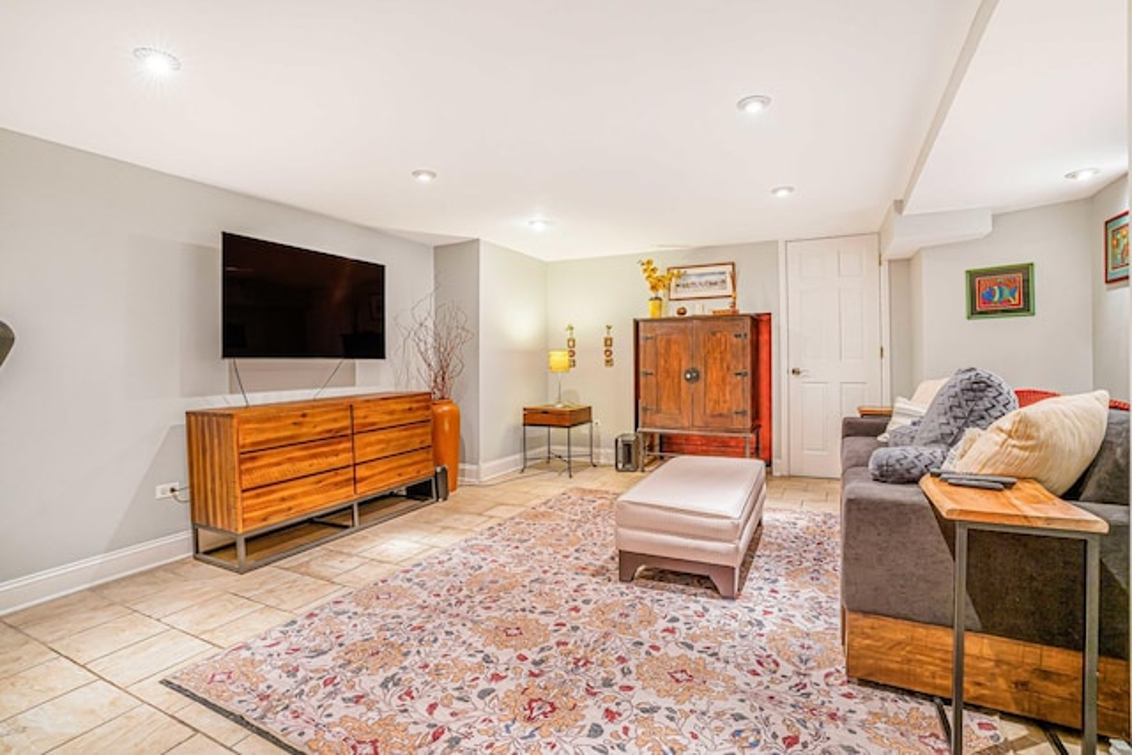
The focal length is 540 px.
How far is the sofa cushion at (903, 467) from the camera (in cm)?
194.8
